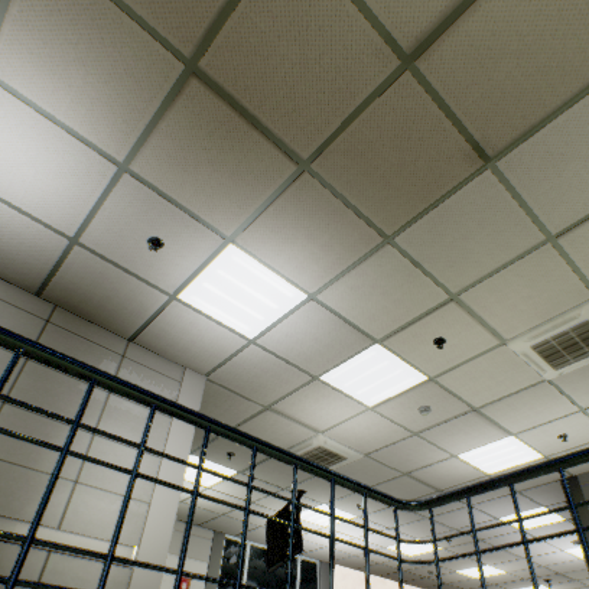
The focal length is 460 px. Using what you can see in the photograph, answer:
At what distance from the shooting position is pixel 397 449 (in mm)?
6876

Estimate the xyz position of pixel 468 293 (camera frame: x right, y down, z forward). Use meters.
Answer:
(1.73, 0.02, 4.51)

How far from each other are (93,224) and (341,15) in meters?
2.63

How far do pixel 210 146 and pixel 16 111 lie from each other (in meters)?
1.36

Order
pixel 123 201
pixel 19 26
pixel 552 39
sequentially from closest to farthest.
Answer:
pixel 552 39 < pixel 19 26 < pixel 123 201

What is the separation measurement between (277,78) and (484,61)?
4.42ft

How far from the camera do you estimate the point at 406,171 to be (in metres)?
3.67

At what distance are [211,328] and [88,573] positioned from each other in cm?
254

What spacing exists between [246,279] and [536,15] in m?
2.98

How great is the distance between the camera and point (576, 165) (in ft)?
11.6

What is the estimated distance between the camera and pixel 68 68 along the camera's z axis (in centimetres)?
336

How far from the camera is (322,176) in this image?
3759 millimetres

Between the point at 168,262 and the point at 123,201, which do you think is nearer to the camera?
the point at 123,201

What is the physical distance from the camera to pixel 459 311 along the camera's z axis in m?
4.69

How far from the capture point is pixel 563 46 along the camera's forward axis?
301 centimetres

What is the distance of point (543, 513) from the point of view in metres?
1.99

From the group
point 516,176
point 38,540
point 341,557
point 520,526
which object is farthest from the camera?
point 341,557

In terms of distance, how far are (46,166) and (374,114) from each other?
101 inches

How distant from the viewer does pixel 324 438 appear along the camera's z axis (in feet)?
21.9

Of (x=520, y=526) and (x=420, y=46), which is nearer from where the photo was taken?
(x=520, y=526)

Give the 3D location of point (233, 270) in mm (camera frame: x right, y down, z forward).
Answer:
(-572, -196, 4513)

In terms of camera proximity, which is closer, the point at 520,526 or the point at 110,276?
the point at 520,526

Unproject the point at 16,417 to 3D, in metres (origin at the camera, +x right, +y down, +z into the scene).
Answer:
(-2.47, 1.13, 4.18)
